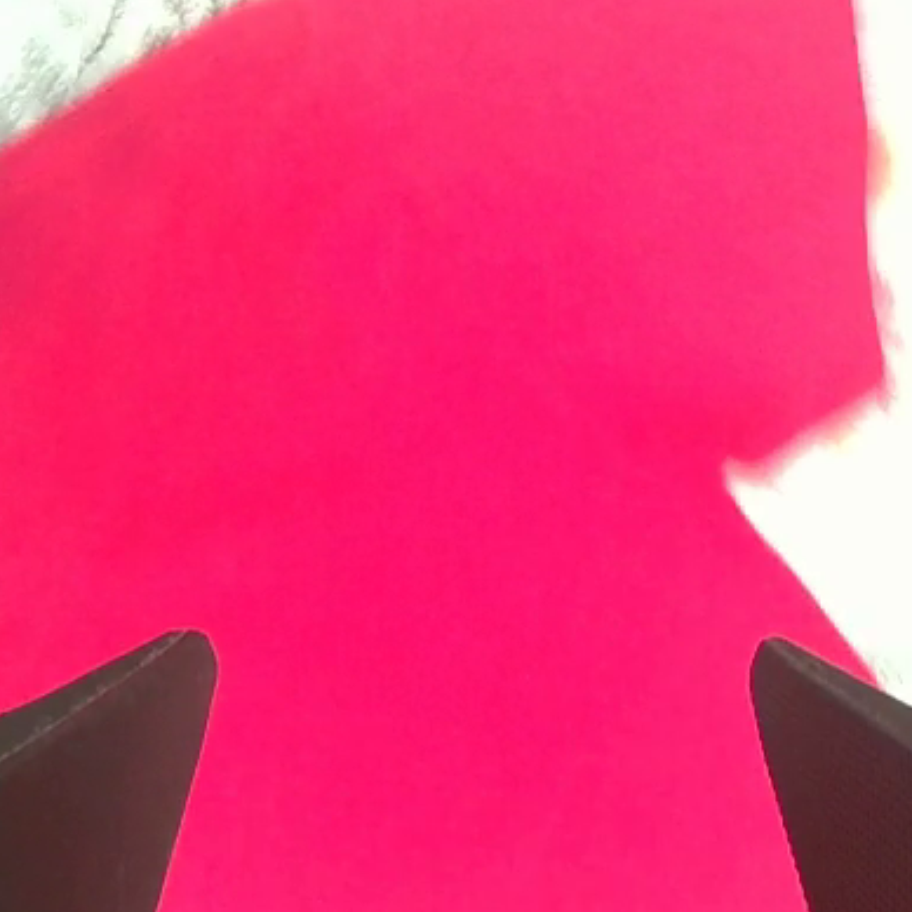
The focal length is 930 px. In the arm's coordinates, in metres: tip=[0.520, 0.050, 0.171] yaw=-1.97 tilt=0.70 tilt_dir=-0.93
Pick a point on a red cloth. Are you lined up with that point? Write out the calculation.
Red cloth: at (351, 351)
Where the gripper would land if lowered straight down: (283, 469)
Gap right in the image ≈ 0.022 m
Gap up in the image ≈ 0.034 m
Image right, in the arm's axes = (cos(yaw), sin(yaw)) = (cos(-1.97), sin(-1.97)) = (-0.389, -0.921)
Image up, in the arm's axes = (-sin(yaw), cos(yaw)) = (0.921, -0.389)
Move = gap right · image right + gap up · image up = 0.022 · (-0.389, -0.921) + 0.034 · (0.921, -0.389) = (0.023, -0.033) m
Target = tip + move = (0.520, 0.050) + (0.023, -0.033) = (0.543, 0.017) m
Length of the move = √(0.023² + (-0.033)²) = 0.040 m
Lined up (within 0.02 m)? 0.040 ≥ 0.02, so no
